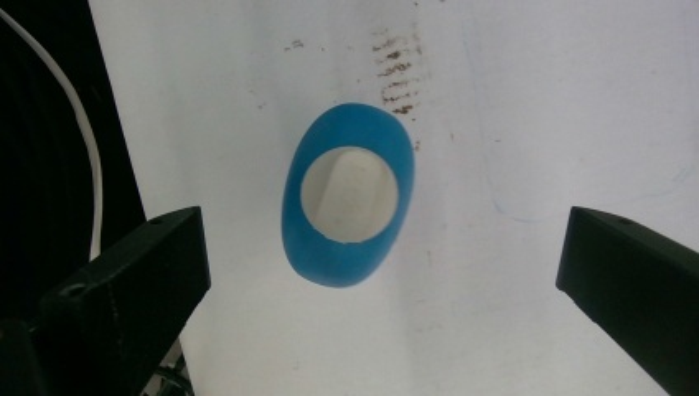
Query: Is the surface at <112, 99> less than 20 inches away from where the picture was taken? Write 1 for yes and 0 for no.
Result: 1
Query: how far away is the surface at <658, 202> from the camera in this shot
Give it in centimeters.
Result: About 30.8 centimeters.
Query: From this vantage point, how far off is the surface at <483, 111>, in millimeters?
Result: Its depth is about 301 millimeters.
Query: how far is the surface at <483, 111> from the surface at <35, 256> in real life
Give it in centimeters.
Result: It's about 47.9 centimeters.
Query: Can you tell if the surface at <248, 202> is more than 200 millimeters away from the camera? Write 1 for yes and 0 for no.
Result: 1
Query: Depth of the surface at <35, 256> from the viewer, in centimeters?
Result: Depth: 38.3 centimeters.
